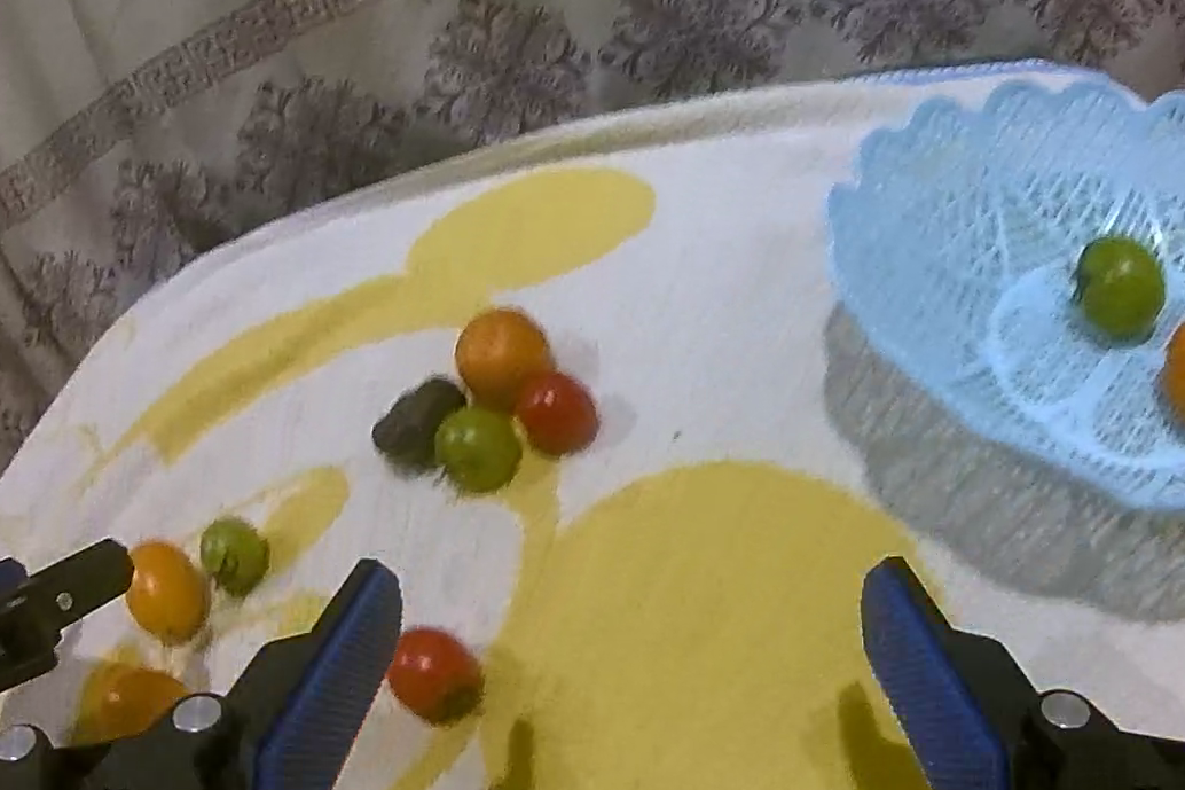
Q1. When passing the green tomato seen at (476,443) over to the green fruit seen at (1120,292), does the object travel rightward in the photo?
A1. yes

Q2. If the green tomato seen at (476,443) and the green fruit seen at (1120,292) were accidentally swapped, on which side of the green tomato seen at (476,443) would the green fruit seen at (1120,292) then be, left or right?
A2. left

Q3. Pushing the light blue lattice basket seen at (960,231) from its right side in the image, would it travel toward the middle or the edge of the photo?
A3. the middle

